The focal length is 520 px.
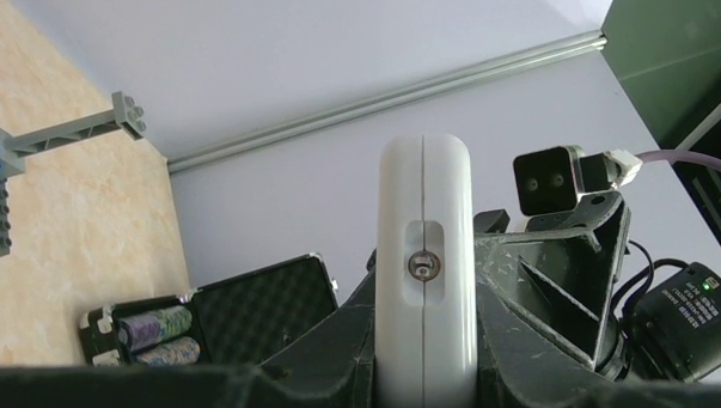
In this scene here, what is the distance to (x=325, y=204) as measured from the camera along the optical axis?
101.7 cm

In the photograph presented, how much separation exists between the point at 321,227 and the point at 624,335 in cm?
74.7

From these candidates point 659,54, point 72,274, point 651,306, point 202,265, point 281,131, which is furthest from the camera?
point 659,54

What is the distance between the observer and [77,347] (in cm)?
54.7

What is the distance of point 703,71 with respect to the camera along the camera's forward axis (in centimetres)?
182.7

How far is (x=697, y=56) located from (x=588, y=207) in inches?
75.02

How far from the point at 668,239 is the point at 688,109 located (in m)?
1.525

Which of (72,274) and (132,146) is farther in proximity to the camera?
(132,146)

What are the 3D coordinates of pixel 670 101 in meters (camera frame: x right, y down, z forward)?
(1.267, -0.424, 1.973)

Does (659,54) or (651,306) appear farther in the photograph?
(659,54)

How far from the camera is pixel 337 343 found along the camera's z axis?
92 mm

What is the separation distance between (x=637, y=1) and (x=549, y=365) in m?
1.645

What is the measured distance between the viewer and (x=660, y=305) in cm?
28.2

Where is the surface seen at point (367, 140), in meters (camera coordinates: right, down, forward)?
(0.018, -0.129, 1.064)

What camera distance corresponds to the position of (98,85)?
0.848 meters

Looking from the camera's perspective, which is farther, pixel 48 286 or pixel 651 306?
pixel 48 286

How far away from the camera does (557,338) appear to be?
212 millimetres

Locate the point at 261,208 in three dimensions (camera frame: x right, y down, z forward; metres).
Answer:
(-0.187, 0.010, 1.029)

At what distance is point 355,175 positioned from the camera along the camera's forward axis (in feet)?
3.400

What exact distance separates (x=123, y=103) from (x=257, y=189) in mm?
572

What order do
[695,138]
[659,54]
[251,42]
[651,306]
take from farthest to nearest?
[695,138] → [659,54] → [251,42] → [651,306]

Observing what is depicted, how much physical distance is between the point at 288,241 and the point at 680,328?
0.789 meters

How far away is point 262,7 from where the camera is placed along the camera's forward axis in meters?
0.798
